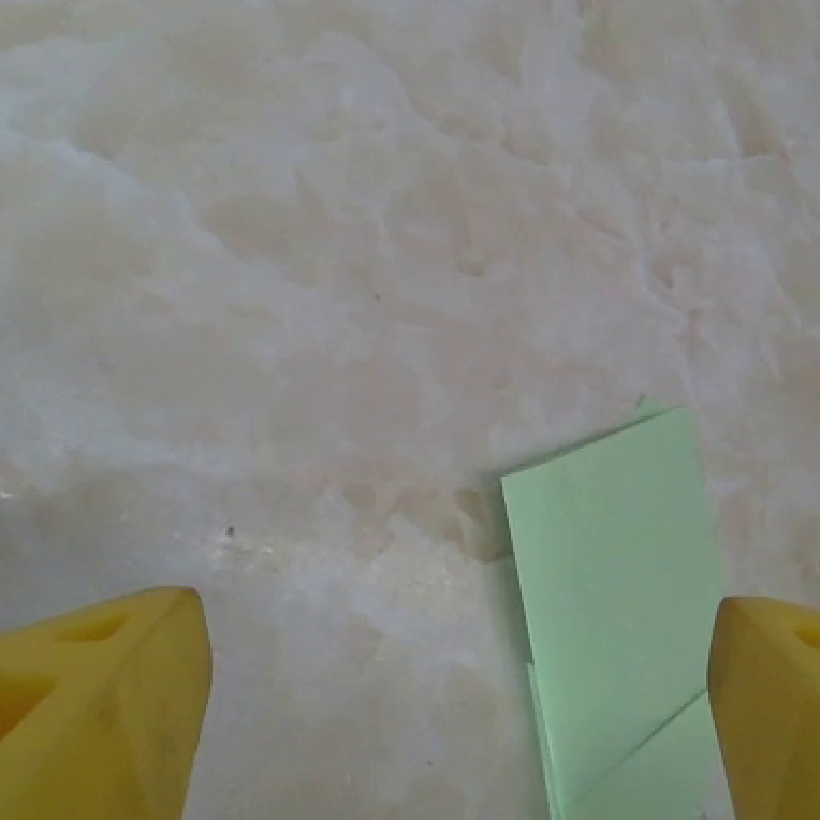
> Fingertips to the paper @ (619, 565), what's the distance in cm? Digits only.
19.8
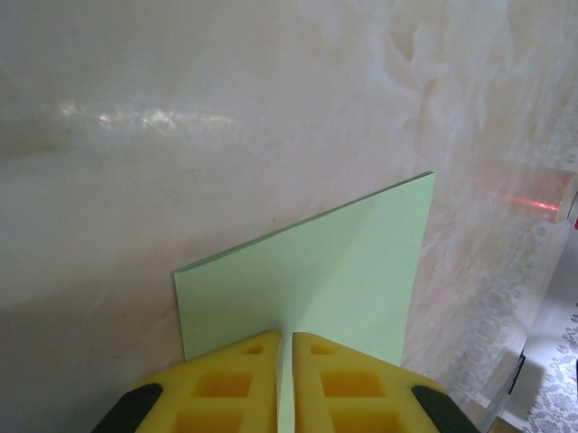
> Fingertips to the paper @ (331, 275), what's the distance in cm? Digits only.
2.4
